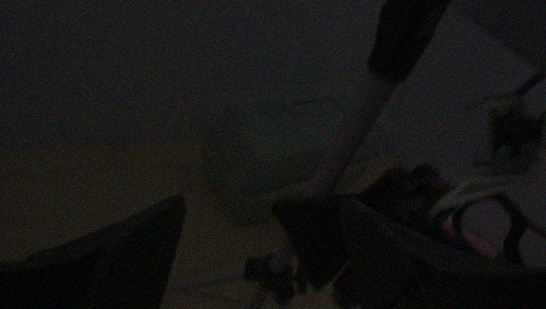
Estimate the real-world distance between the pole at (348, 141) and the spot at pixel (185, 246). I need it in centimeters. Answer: 43.1 cm
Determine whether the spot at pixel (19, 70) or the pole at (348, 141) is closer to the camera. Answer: the pole at (348, 141)
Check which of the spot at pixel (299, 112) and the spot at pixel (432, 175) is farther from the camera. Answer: the spot at pixel (299, 112)
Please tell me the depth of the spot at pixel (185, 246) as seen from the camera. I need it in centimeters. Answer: 51.6 cm
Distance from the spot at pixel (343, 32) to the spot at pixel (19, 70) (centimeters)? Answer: 68.3 cm
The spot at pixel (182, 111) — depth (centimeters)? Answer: 66.8 cm
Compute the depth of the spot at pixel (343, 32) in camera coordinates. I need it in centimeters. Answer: 70.8 cm
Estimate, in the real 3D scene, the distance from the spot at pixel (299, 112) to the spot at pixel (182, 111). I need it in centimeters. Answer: 28.8 cm
